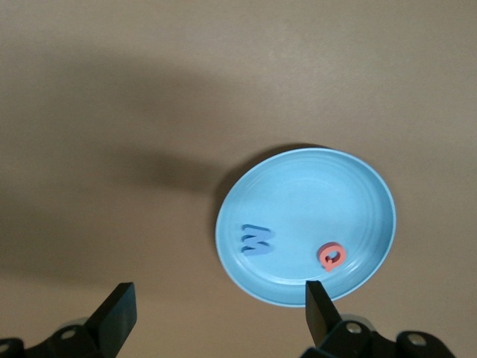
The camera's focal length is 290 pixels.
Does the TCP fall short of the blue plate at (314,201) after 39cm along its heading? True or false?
False.
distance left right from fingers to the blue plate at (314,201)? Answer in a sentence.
The horizontal offset in the image from the tool tip to the blue plate at (314,201) is 95mm to the right.
